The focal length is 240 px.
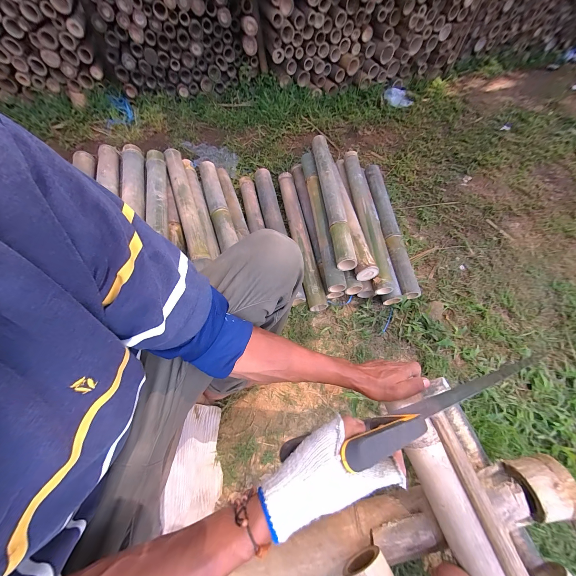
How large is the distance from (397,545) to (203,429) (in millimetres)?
449

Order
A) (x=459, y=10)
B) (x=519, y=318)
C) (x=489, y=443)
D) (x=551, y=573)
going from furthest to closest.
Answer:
1. (x=459, y=10)
2. (x=519, y=318)
3. (x=489, y=443)
4. (x=551, y=573)

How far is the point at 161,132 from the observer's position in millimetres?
1266

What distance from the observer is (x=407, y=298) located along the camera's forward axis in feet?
2.631

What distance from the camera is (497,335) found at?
760mm

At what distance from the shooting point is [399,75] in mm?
1516

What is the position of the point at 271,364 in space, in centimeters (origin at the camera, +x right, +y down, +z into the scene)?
(-2.4, 11.6, 37.0)

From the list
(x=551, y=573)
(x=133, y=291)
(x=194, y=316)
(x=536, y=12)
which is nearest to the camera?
(x=133, y=291)

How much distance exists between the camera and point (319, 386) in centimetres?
69.6

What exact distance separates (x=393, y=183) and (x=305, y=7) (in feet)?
3.454

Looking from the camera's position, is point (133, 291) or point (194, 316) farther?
point (194, 316)

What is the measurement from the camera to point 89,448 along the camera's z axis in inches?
8.37

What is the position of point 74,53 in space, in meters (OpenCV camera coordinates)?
(-1.051, -1.155, 1.196)

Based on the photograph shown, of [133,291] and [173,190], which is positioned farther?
[173,190]

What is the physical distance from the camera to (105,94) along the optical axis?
1.314 meters

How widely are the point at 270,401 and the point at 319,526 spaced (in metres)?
0.275

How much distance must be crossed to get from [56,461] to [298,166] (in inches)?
43.77

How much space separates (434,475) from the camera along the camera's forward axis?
390 millimetres

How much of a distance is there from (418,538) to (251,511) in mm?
367

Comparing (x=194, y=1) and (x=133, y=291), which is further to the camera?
(x=194, y=1)

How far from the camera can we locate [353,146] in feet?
4.070

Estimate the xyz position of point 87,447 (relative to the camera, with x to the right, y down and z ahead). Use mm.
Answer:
(-174, 138, 211)

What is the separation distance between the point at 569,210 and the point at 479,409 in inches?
41.49
